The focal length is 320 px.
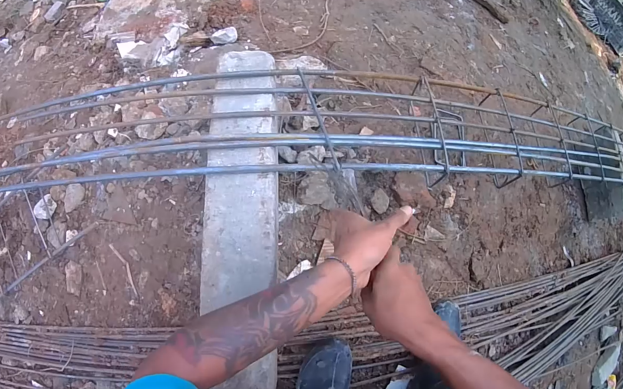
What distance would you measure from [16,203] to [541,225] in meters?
1.487

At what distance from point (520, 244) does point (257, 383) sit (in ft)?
2.574

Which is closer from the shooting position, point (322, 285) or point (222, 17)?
point (322, 285)

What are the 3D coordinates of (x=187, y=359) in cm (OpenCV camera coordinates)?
(-10.8, 14.8, 24.2)

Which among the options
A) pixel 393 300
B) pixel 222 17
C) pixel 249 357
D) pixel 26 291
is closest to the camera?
pixel 249 357

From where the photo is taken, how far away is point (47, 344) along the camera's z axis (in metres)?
0.476

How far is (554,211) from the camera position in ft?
2.586

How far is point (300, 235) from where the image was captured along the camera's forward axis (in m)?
0.674

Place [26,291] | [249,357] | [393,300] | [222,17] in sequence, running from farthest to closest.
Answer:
[222,17] > [26,291] > [393,300] > [249,357]

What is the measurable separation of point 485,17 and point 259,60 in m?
0.969

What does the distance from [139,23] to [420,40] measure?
85.0 centimetres

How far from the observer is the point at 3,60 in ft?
2.341

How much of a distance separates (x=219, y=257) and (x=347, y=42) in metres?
0.676

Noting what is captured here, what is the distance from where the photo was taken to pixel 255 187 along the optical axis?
1.434 ft

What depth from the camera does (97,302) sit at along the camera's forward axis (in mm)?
561

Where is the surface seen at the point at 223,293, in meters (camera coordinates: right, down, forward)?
(-0.113, 0.129, 0.391)

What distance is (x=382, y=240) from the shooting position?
34.2cm

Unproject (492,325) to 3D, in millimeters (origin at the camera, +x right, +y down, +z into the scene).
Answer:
(442, 297, 621)

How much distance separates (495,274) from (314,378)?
1.743ft

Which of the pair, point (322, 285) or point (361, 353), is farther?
point (361, 353)

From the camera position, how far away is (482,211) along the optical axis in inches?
28.92

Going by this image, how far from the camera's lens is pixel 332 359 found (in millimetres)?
530
